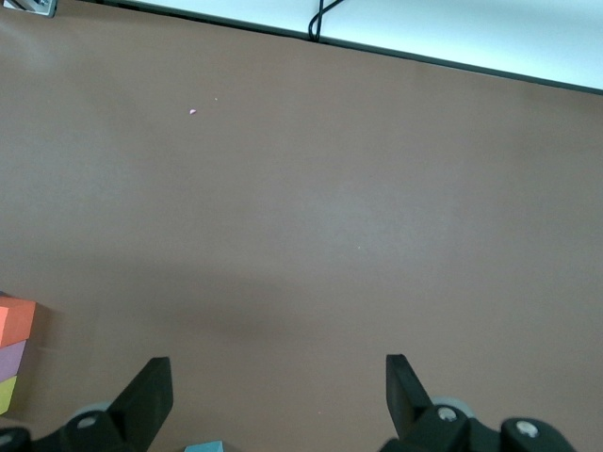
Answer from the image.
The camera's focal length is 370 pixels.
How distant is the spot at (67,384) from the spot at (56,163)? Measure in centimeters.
~37.9cm

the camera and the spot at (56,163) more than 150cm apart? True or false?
False

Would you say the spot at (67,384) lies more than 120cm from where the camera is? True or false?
False

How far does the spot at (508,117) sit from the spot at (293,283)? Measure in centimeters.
~46.8cm

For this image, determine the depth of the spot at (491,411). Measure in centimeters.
~60.1cm

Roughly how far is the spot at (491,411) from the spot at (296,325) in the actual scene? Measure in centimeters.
~35.5cm

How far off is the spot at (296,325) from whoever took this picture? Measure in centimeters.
~61.1cm

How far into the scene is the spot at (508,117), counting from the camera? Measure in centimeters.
~62.5cm

